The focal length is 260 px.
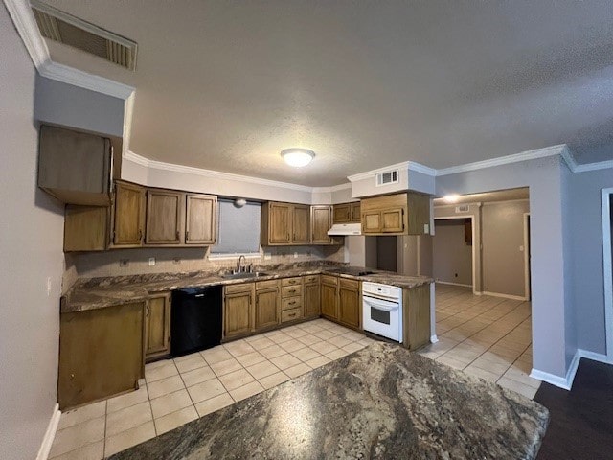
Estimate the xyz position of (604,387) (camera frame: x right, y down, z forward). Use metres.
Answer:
(3.17, 1.67, 2.74)

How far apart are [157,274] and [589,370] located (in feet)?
18.8

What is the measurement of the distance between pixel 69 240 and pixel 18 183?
144cm

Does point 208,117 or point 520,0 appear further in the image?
point 208,117

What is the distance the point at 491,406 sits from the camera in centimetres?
97

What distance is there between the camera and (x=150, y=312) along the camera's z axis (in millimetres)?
3152

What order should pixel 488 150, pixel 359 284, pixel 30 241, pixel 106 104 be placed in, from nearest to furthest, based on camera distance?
1. pixel 30 241
2. pixel 106 104
3. pixel 488 150
4. pixel 359 284

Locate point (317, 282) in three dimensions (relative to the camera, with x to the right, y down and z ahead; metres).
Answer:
(0.21, 0.98, 4.83)

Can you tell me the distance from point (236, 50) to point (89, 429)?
9.78 ft

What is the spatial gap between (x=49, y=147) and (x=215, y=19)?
140cm

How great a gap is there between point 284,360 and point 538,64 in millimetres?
3547

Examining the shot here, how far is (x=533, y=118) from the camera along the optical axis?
2.20 meters

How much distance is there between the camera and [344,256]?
550 cm

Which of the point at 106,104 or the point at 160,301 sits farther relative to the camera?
the point at 160,301

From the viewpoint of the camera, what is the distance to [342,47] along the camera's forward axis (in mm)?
1422

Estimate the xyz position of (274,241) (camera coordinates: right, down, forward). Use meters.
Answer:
(-0.59, 0.22, 4.76)

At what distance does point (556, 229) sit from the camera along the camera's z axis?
111 inches

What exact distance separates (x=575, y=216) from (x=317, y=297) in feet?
12.9

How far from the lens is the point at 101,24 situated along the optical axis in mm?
1286

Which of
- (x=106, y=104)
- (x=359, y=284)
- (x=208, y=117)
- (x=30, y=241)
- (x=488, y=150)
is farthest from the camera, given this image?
(x=359, y=284)

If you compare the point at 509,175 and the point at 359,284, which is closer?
the point at 509,175

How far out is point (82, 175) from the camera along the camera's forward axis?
5.89 feet

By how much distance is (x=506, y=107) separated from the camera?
2047 millimetres
